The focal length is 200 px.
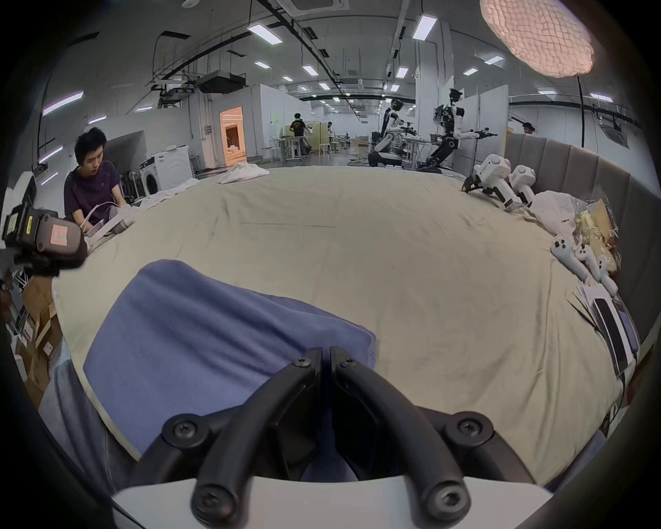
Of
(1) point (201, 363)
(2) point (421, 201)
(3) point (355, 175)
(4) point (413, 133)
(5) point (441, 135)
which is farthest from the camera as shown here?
(4) point (413, 133)

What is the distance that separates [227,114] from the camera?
16.781 feet

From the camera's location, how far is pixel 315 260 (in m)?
0.247

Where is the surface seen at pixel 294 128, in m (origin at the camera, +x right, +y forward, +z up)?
(-1.210, 5.412, 4.525)

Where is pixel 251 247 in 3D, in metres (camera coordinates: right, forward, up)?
(-0.118, 0.277, 0.027)

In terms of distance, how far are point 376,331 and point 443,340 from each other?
63 mm

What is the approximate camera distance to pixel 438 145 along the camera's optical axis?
2065mm

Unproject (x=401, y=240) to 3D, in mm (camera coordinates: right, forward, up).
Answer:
(107, 286, 38)

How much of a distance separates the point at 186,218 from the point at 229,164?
24.062 feet

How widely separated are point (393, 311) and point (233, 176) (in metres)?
0.874

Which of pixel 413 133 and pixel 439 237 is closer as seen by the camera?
pixel 439 237

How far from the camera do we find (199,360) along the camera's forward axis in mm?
123

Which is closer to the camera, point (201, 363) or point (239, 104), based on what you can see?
point (201, 363)

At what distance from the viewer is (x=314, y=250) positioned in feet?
0.872

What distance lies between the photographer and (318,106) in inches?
214.44

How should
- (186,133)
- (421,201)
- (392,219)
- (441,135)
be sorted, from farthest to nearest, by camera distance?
1. (186,133)
2. (441,135)
3. (421,201)
4. (392,219)

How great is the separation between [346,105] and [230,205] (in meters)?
7.217

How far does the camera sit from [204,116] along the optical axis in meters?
4.685

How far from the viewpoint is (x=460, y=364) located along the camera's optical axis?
0.414 ft

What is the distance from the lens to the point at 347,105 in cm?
526.5

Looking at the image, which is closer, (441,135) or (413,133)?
(441,135)

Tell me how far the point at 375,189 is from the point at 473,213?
0.915ft

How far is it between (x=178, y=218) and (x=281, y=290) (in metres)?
0.451
